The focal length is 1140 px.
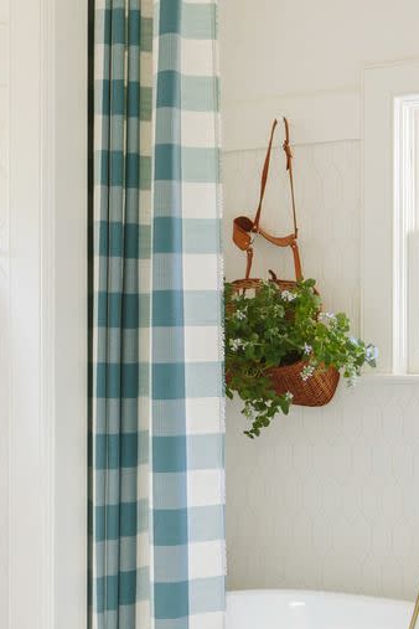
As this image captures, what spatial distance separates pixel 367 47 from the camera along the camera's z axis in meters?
4.01

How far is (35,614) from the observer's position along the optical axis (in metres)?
2.75

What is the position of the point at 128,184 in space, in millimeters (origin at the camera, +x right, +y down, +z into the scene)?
(-209, -331, 2927)

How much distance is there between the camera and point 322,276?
4.09 meters

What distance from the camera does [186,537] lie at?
280 centimetres

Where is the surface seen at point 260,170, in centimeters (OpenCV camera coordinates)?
(19, -52, 423)

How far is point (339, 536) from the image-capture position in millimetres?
4012

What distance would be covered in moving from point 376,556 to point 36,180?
6.33 feet

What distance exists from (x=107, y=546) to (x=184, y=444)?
33 centimetres

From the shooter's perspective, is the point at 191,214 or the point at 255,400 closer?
the point at 191,214

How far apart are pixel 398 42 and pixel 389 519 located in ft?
5.32

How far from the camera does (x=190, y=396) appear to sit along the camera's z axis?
2.84 meters

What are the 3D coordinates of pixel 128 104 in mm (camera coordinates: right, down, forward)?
(-208, -531, 2927)

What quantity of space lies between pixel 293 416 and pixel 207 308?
132 centimetres

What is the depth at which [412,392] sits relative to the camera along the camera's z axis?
390 centimetres

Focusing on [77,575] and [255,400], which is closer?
[77,575]

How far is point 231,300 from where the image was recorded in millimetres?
3924

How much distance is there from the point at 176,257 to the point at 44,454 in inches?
23.0

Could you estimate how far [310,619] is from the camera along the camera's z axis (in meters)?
3.84

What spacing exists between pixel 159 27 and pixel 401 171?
55.0 inches

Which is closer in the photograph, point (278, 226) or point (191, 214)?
point (191, 214)
